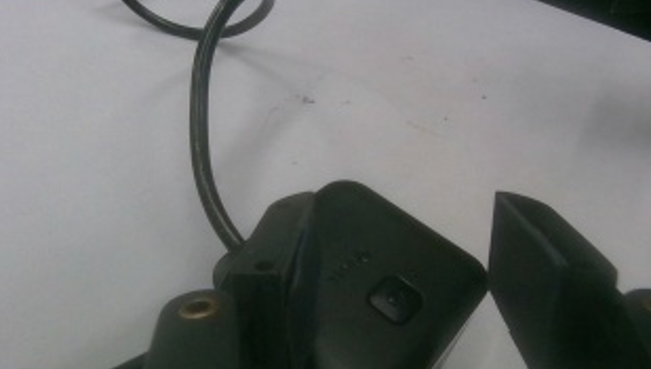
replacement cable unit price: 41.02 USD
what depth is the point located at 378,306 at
4.5 inches

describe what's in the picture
Two dark gripper jaws sit around a black boxy device with a small square button-like feature and a dark cable, on a whitish surface.

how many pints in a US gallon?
8 pints

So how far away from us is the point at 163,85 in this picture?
10.9 inches

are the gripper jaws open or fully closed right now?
The jaws are open, with a gap between them.

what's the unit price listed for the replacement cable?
The replacement cable is listed at 41.02 USD.

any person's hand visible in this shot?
No, none visible.

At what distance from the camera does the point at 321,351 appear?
4.1 inches

